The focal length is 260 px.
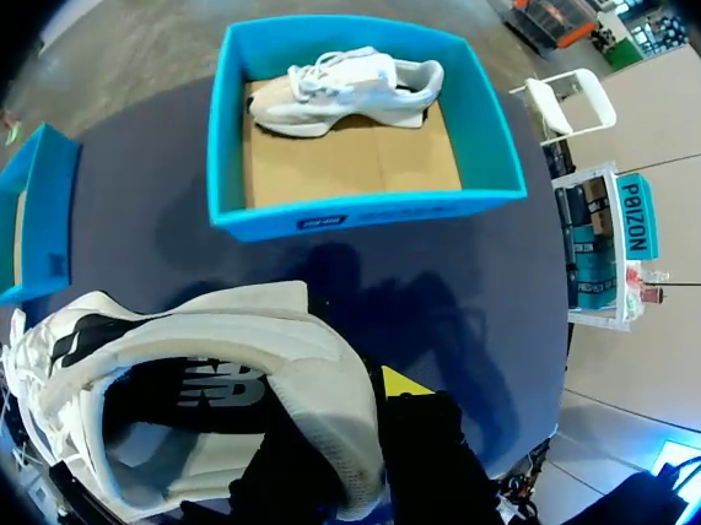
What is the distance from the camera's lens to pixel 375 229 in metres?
0.380

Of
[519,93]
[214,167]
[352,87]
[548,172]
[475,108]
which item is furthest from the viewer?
[519,93]

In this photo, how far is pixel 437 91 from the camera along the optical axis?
307 mm

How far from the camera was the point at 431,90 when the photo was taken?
0.986 feet

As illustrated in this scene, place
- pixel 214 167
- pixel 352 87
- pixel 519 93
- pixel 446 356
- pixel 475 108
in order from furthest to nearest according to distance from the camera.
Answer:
1. pixel 519 93
2. pixel 446 356
3. pixel 475 108
4. pixel 352 87
5. pixel 214 167

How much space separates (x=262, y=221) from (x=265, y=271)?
0.129m

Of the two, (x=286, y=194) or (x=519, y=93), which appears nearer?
(x=286, y=194)

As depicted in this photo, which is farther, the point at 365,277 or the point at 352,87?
the point at 365,277

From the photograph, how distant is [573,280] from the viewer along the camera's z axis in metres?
1.030

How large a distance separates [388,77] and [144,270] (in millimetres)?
448

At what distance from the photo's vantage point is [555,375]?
458mm

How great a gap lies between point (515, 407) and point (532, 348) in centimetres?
14.3

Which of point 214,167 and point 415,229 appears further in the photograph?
point 415,229

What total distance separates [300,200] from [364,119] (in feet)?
0.575

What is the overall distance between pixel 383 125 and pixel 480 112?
161mm

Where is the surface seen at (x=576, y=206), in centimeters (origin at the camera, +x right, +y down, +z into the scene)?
(118.9, -31.7, 96.0)

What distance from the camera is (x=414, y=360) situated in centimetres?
38.4

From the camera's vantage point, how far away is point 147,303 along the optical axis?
30.7 cm

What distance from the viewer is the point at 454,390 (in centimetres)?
39.7

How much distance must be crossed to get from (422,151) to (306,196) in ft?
0.693

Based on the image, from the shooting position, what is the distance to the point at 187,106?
1.071 feet

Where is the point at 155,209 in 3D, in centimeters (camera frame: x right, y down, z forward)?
(-30.8, -8.7, 31.5)

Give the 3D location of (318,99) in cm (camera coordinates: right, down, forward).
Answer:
(-4.5, -21.5, 29.2)
